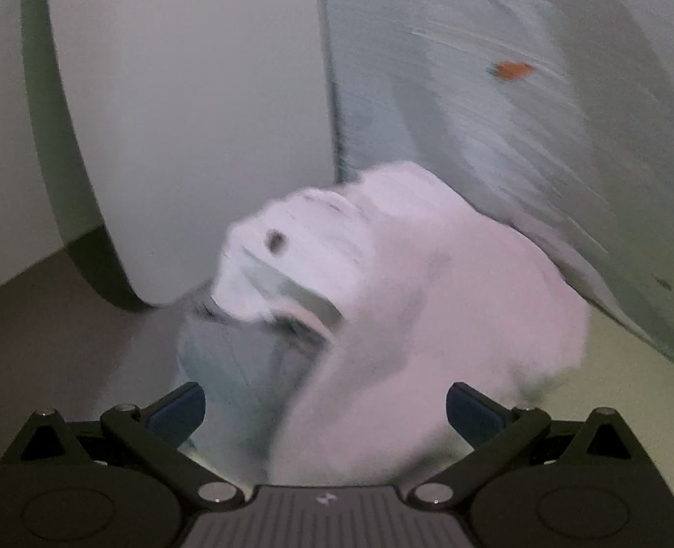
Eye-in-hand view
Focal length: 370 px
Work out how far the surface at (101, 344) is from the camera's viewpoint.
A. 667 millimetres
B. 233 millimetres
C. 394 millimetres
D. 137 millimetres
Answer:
C
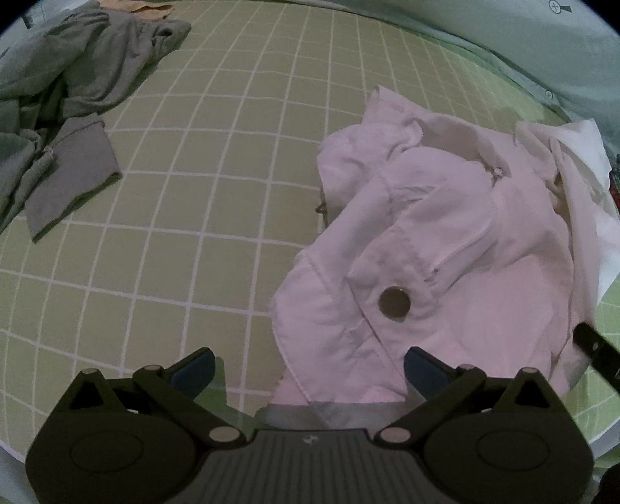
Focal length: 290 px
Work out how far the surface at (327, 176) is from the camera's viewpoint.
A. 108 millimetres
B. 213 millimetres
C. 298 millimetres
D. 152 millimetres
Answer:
D
